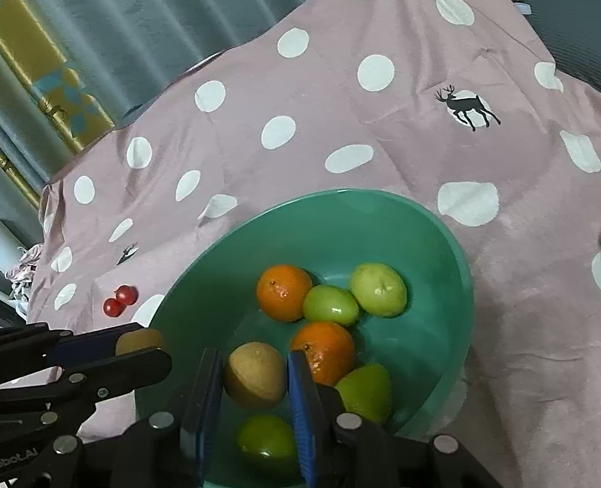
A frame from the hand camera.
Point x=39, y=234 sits 109.4 centimeters from the camera.
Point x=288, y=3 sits 83.4 centimeters from the camera.
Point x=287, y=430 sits 16.2 centimeters from the camera.
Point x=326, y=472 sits 6.1 centimeters from the camera.
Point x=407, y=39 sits 41.5 centimeters from the camera.
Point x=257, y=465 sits 14.8 centimeters from the camera.
